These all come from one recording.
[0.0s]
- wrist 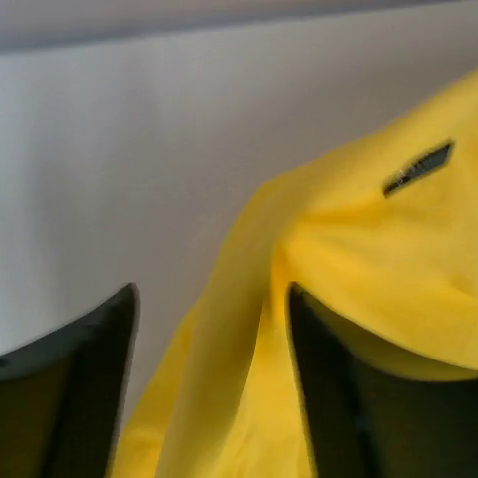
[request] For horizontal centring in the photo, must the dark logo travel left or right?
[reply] left
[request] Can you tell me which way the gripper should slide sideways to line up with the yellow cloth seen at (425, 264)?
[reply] right
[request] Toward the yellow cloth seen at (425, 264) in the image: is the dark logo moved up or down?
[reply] down
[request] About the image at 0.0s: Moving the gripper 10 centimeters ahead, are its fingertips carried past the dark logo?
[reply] no
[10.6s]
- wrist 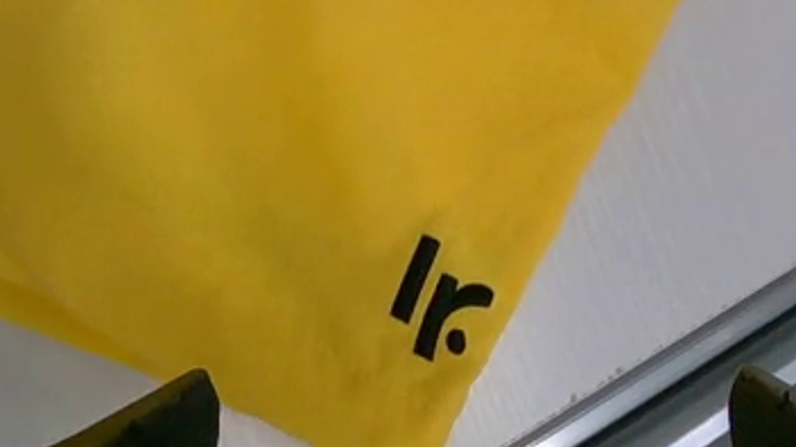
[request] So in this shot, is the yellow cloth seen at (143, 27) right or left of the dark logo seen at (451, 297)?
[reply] left
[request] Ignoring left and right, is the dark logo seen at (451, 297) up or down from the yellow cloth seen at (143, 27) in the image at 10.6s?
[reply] down
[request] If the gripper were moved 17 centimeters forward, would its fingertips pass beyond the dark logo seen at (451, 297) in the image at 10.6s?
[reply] yes
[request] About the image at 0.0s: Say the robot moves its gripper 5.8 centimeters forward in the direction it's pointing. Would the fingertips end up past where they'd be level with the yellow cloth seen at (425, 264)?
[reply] no
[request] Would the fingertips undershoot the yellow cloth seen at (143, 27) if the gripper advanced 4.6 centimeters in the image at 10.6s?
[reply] yes
